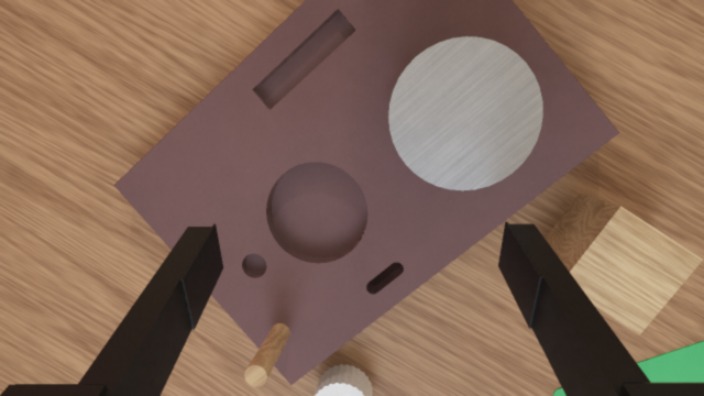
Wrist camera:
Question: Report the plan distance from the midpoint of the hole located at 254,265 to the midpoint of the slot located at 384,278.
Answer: 60 millimetres

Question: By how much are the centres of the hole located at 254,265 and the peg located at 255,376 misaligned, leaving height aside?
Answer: 34 millimetres

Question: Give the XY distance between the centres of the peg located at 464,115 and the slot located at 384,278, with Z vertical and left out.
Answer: 74 millimetres

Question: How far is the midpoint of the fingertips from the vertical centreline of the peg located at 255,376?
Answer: 70 millimetres

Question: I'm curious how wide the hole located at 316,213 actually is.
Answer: 45 millimetres

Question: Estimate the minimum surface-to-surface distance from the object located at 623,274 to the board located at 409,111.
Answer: 16 millimetres

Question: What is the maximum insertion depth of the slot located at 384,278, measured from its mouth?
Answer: 12 millimetres

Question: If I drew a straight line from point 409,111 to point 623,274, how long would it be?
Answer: 103 millimetres

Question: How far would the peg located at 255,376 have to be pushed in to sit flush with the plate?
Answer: 37 millimetres

